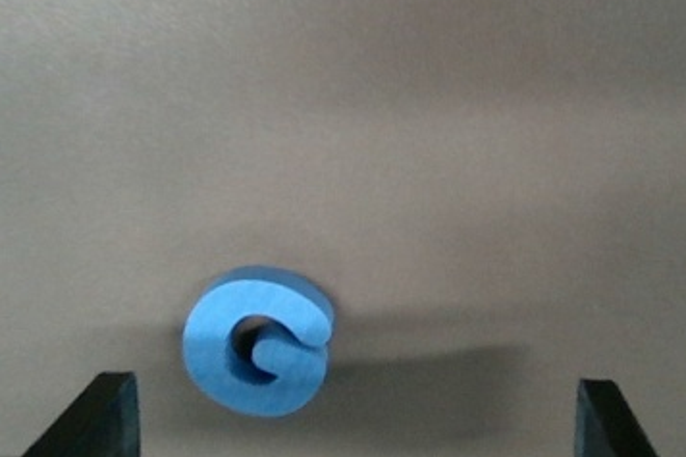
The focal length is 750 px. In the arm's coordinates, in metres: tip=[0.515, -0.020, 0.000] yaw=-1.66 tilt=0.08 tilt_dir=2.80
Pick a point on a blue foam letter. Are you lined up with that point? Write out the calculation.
Blue foam letter: pixel (280, 375)
Where the gripper would land: (359, 402)
Gap right in the picture ≈ -0.016 m
Gap up in the picture ≈ 0.011 m
Picture right, in the arm's axes = (cos(yaw), sin(yaw)) = (cos(-1.66), sin(-1.66)) = (-0.089, -0.996)
Picture up, in the arm's axes = (-sin(yaw), cos(yaw)) = (0.996, -0.089)
Move = gap right × picture right + gap up × picture up = -0.016 × (-0.089, -0.996) + 0.011 × (0.996, -0.089) = (0.012, 0.015) m
Target = tip + move = (0.515, -0.020) + (0.012, 0.015) = (0.527, -0.005) m
Length of the move = √(0.012² + 0.015²) = 0.019 m
Lined up (within 0.02 m)? 0.019 < 0.02, so yes
